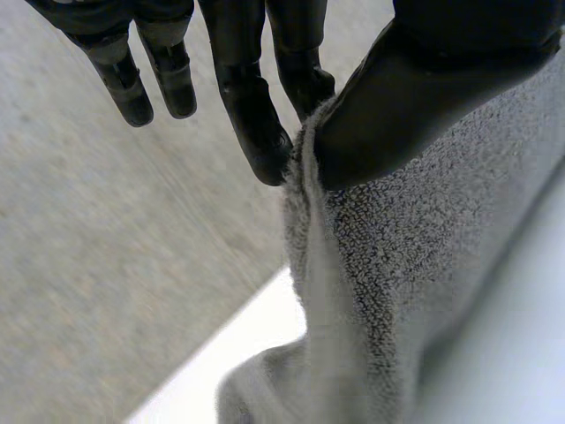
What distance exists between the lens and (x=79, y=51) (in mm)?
616

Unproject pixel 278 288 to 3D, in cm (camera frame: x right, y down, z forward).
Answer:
(-0.9, 14.0, 66.1)

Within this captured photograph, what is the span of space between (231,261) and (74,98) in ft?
1.329

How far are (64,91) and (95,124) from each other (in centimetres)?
7.2

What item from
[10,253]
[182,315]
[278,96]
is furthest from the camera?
[278,96]

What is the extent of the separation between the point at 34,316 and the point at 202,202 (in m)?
0.325

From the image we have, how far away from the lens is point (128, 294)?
592 mm

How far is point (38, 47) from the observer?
58.6 centimetres

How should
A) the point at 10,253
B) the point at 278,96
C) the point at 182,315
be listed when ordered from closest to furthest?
the point at 10,253 < the point at 182,315 < the point at 278,96

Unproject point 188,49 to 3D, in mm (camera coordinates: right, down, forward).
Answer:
(-198, -347, 720)

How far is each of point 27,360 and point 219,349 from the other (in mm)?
282

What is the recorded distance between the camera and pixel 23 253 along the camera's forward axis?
1.739 feet

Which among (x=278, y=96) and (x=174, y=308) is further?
(x=278, y=96)

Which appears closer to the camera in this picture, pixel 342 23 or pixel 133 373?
pixel 133 373

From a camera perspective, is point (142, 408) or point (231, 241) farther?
point (231, 241)

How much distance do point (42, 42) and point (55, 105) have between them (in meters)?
0.112

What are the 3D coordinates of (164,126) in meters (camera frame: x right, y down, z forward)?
(-0.230, -0.171, 0.670)

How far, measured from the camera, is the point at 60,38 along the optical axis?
0.604 m

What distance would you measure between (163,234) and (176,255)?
0.045 m

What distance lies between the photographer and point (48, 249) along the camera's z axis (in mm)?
546

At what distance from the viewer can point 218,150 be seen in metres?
0.716

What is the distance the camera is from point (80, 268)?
56.4 cm

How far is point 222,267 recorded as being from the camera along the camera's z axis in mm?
679
